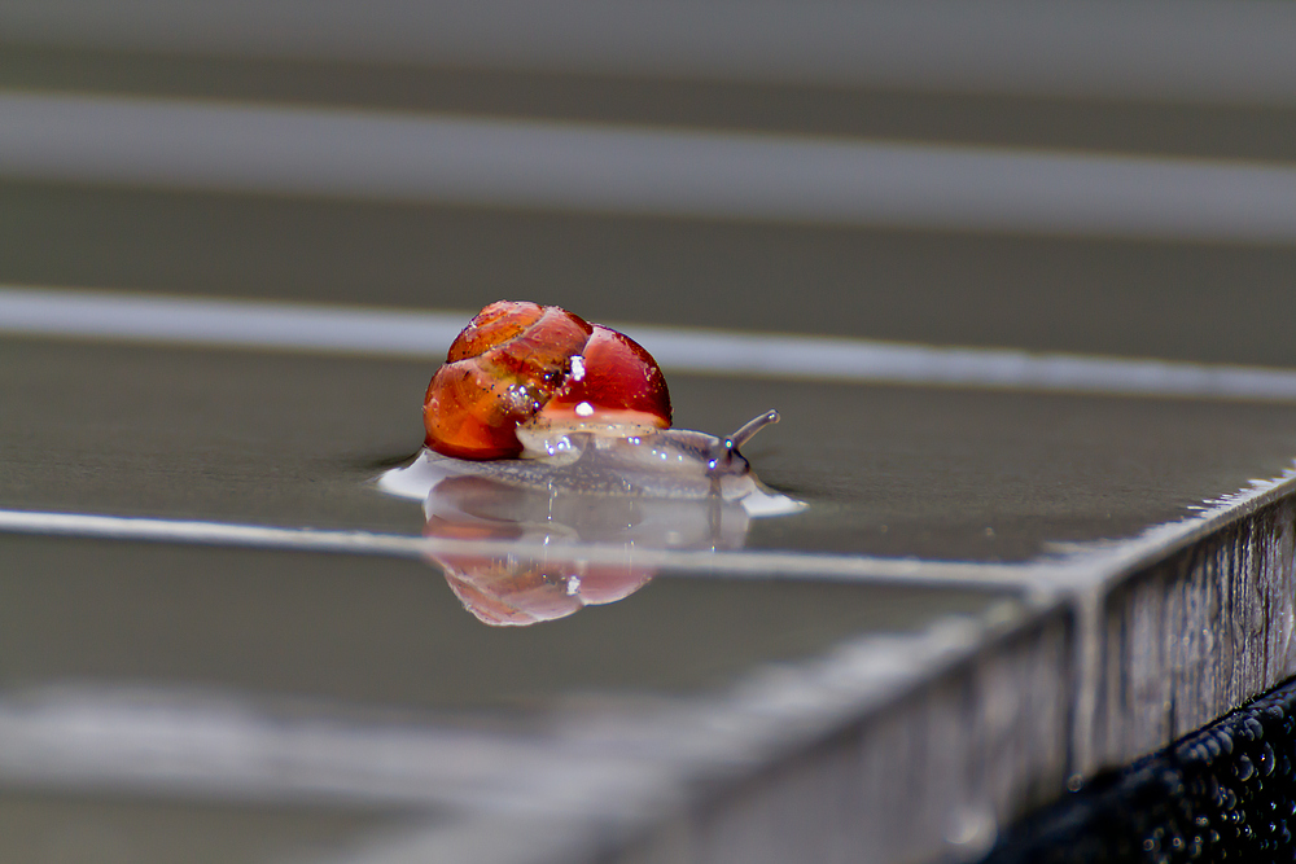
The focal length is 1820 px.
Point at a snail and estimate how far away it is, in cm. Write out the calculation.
Position in the image: (568, 468)
Edges: (428, 437), (797, 511)
Span in pixels = √((797 − 428)² + (511 − 437)²) = 376 px
True span ≈ 2.4 cm
Distance from the camera = focal length × true span / span in pixels = 1820 × 2.4 / 376 = 11.6 cm
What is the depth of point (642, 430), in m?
0.119
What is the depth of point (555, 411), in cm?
12.1
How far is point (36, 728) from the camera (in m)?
0.077
